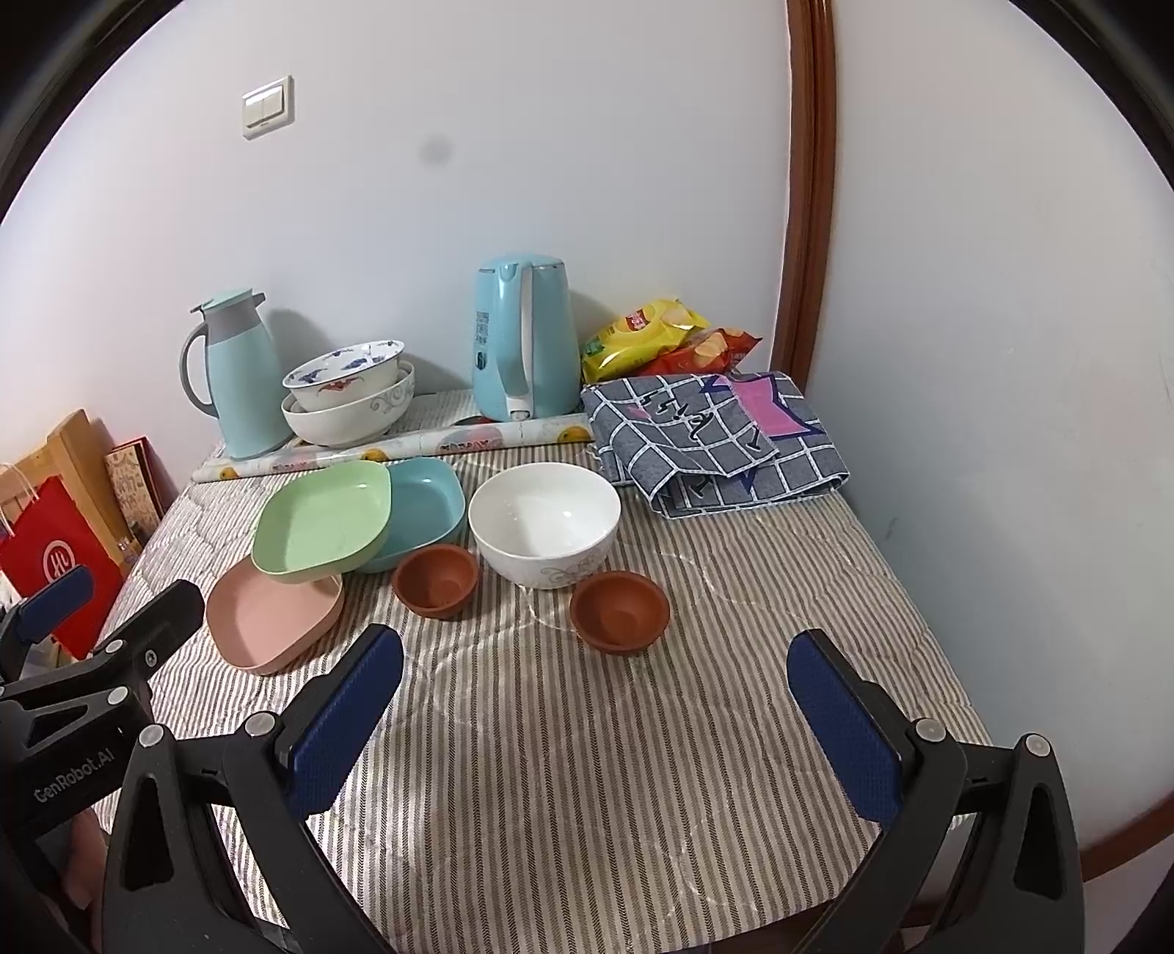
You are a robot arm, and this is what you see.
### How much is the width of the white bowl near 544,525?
around 11.6 centimetres

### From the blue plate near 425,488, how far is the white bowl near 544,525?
around 14.9 centimetres

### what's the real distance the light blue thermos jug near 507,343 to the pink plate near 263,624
around 36.7 centimetres

